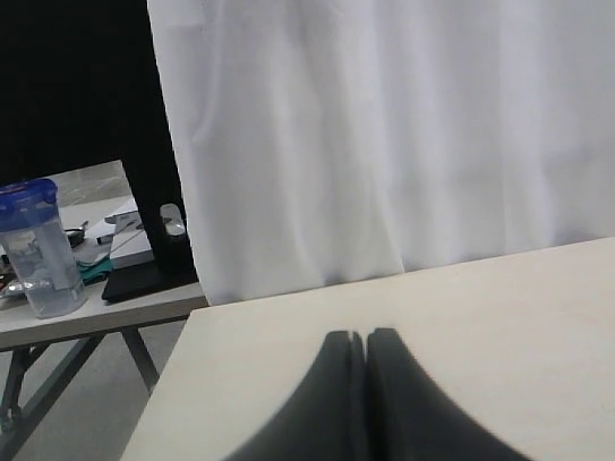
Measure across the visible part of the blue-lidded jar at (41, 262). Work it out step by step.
True size ≈ 18.8 cm
Edges: (20, 183), (56, 317)
Size in the image = √((56 - 20)² + (317 - 183)²) = 139 px
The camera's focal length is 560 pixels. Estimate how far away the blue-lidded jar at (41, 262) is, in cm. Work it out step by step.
Depth = focal length × true size / size in the image = 560 × 18.8 / 139 = 75.7 cm
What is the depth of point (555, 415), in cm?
42.0
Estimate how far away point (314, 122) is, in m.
0.615
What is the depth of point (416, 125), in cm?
63.5
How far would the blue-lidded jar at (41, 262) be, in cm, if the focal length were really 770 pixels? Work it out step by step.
Depth = focal length × true size / size in the image = 770 × 18.8 / 139 = 104.1 cm
